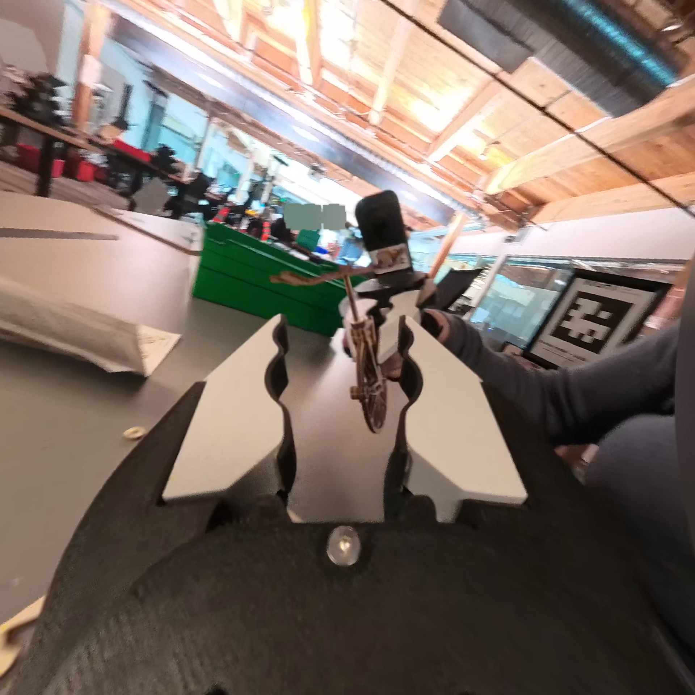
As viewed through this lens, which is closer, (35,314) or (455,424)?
(455,424)

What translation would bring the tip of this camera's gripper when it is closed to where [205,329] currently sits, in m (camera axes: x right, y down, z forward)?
(-0.176, -0.007, 0.211)

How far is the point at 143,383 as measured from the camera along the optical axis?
0.227 meters

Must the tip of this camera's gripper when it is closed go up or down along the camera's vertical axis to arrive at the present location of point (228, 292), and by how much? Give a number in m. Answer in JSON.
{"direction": "up", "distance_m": 0.072}

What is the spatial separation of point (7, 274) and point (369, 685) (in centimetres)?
42.0

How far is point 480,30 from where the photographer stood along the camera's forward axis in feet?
6.567

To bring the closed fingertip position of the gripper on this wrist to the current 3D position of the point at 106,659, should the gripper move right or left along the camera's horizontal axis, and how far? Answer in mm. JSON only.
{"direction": "left", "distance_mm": 32}

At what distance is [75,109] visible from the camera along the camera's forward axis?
4.966 meters

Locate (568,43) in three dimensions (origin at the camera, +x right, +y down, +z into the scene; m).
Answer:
(1.401, -1.924, 1.848)

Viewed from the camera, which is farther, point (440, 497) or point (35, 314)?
point (35, 314)

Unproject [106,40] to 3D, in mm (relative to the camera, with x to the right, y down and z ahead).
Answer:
(-3912, -4989, 4742)

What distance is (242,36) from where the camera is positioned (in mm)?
4767

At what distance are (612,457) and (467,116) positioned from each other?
5.169m

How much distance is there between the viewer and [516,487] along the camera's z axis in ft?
0.208

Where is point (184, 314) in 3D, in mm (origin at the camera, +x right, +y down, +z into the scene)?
(-209, -42, 374)

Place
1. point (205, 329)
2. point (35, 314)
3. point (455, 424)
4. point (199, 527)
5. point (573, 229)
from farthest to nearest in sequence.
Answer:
point (573, 229) > point (205, 329) > point (35, 314) > point (455, 424) > point (199, 527)

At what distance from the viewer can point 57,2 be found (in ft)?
14.254

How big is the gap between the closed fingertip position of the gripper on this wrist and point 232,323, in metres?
0.316

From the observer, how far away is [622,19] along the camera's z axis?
5.694 ft

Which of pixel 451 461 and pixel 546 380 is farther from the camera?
pixel 546 380

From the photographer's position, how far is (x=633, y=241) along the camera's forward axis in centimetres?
383.6

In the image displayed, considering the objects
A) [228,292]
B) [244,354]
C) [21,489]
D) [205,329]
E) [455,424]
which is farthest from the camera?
[228,292]

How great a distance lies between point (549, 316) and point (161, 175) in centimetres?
459.0

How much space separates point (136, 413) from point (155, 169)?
15.223ft

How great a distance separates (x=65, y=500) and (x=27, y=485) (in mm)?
18

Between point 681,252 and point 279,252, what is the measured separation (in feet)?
15.714

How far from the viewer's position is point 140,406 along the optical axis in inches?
8.11
